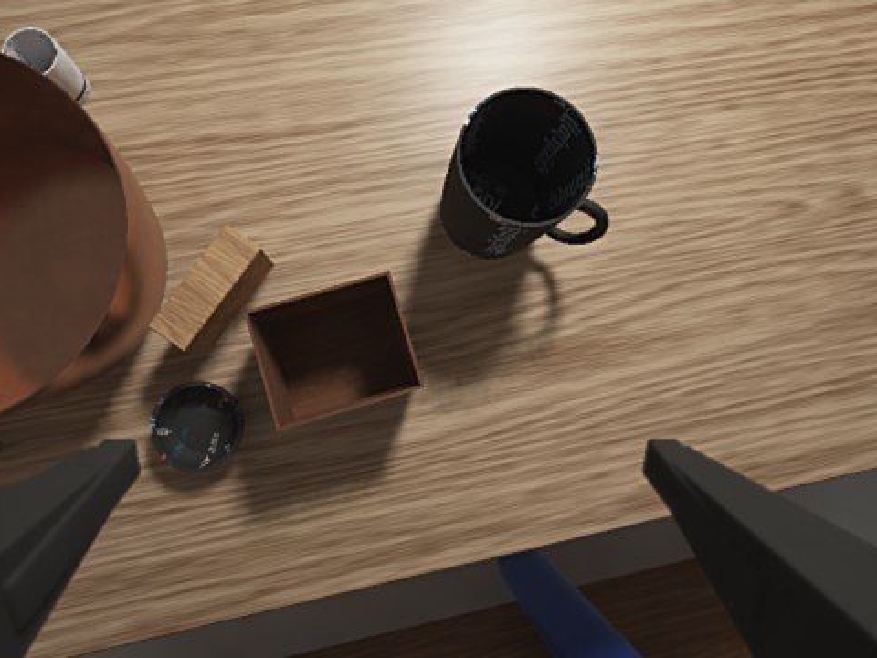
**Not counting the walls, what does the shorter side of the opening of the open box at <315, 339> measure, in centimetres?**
8

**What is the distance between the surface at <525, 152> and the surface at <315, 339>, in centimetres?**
23

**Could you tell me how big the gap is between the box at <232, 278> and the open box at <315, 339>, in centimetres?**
2

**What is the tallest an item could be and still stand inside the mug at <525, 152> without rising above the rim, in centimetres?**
12

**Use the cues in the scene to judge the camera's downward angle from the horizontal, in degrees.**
82

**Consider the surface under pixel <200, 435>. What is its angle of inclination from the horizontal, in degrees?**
0

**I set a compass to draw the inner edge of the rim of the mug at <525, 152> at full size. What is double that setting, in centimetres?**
9

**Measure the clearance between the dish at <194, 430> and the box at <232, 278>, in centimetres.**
2

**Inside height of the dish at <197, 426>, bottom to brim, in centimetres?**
2

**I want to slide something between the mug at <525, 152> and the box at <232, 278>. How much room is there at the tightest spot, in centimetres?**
14

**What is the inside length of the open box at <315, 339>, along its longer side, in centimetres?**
10

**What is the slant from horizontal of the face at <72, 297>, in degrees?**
0

